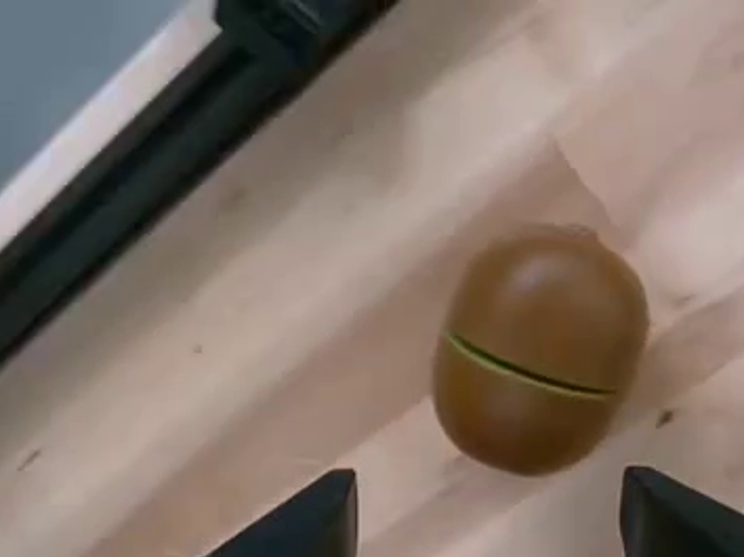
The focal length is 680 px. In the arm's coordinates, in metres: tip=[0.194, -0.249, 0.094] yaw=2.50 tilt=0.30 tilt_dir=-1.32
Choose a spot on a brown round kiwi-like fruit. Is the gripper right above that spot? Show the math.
Brown round kiwi-like fruit: at (549, 314)
Spot straight below the gripper: (533, 417)
Gap right in the image ≈ 0.003 m
Gap up in the image ≈ 0.025 m
Image right, in the arm's axes = (cos(yaw), sin(yaw)) = (cos(2.50), sin(2.50)) = (-0.801, 0.598)
Image up, in the arm's axes = (-sin(yaw), cos(yaw)) = (-0.598, -0.801)
Move = gap right × image right + gap up × image up = 0.003 × (-0.801, 0.598) + 0.025 × (-0.598, -0.801) = (-0.017, -0.018) m
New position = tip + move = (0.194, -0.249) + (-0.017, -0.018) = (0.177, -0.267) m
Distance to move = √((-0.017)² + (-0.018)²) = 0.025 m
Lined up (within 0.02 m)? 0.025 ≥ 0.02, so no
